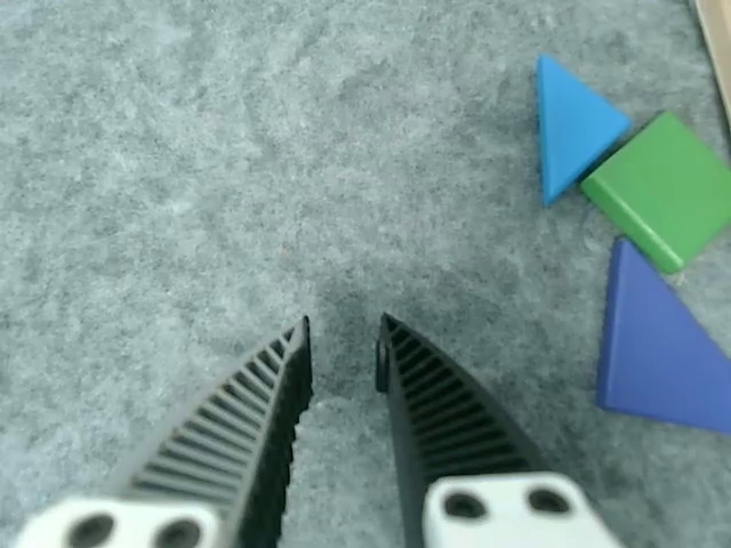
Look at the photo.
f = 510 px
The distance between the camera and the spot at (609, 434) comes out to 14.1 centimetres.
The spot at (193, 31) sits 17.6 centimetres from the camera.
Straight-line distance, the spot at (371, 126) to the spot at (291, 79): 3.2 centimetres.
